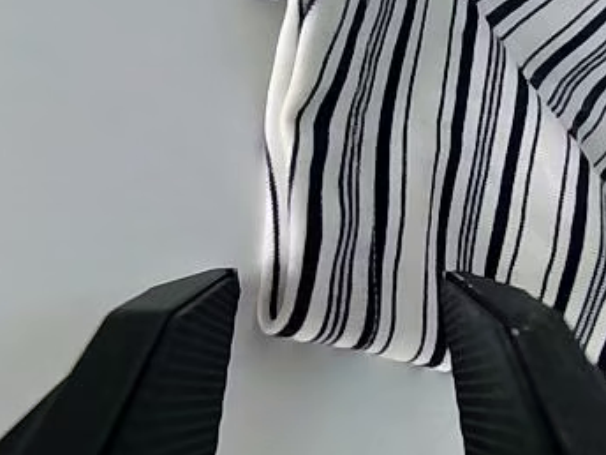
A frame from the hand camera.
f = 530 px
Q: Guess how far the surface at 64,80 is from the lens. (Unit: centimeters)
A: 10.2 centimeters
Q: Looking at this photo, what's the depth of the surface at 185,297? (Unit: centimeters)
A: 8.0 centimeters
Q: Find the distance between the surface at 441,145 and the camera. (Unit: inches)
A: 5.1 inches
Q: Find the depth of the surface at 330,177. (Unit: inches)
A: 4.5 inches
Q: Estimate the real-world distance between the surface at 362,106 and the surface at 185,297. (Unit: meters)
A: 0.062 meters
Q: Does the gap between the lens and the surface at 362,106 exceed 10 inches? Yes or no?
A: No
